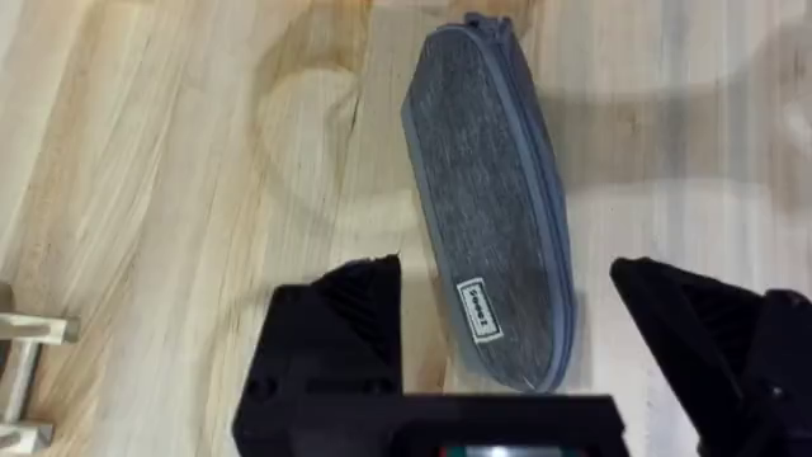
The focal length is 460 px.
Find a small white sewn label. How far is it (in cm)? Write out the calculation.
Location: (486, 329)
Edges: (469, 281), (490, 341)
Size in the image = sqrt((490 - 469)**2 + (341 - 281)**2) = 64 px
Actual size ~ 3.7 cm
Depth = focal length * actual size / size in the image = 460 * 3.7 / 64 = 26.6 cm
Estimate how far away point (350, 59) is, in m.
0.36
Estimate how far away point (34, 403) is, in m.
0.31
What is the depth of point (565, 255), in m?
0.23
